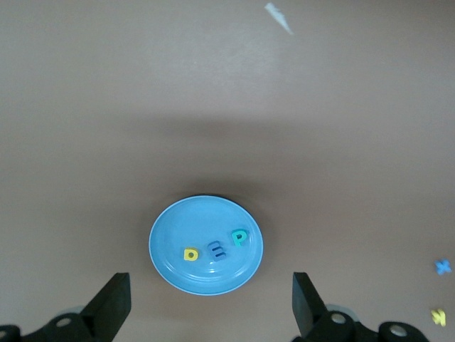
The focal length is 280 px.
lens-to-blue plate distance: 499 mm
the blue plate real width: 197 mm
